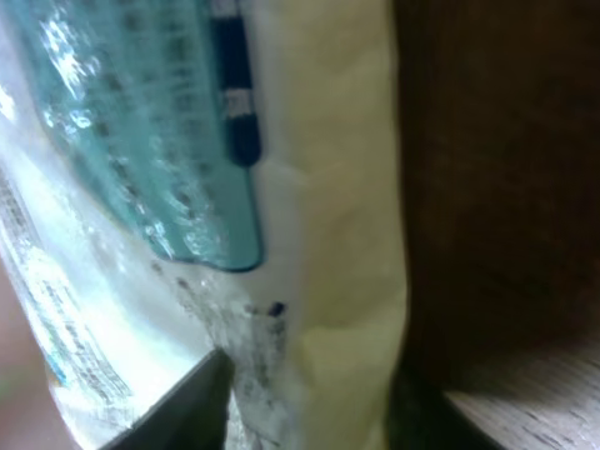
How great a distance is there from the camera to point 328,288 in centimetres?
7.9

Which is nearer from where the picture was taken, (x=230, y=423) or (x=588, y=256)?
(x=588, y=256)

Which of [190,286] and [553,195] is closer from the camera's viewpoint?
[553,195]

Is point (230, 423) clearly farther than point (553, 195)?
Yes

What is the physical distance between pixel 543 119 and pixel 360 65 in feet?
0.11

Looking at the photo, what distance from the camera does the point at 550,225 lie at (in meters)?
0.07

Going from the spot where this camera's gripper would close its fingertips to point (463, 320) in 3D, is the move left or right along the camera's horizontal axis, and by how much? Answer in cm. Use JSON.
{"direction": "right", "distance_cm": 3.3}

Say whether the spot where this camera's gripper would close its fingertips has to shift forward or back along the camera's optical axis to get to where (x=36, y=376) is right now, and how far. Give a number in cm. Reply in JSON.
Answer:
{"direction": "forward", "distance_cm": 11.4}

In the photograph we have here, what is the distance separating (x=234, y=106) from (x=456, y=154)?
42mm

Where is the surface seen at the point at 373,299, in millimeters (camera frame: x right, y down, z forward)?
(15, 15, 82)

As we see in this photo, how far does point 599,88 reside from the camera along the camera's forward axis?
0.204 ft

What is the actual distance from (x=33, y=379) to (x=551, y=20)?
10.23 inches

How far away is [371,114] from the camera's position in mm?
75

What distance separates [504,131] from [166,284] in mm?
77

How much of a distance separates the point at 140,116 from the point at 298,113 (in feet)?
0.11

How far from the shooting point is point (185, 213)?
84 millimetres

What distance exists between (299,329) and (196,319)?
0.085 feet

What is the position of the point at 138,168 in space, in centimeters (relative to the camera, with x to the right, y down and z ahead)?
(-3.4, -1.2, 8.6)

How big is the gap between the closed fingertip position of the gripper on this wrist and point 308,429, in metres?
0.01

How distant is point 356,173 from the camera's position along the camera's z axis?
3.01 inches

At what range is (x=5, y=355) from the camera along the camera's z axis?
223 millimetres

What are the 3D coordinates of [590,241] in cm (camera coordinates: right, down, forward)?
(5.0, 0.3, 6.9)

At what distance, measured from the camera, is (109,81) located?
0.08 m

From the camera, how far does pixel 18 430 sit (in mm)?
247

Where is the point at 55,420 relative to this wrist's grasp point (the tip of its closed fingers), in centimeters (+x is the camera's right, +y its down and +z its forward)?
(-12.9, 6.8, 11.7)
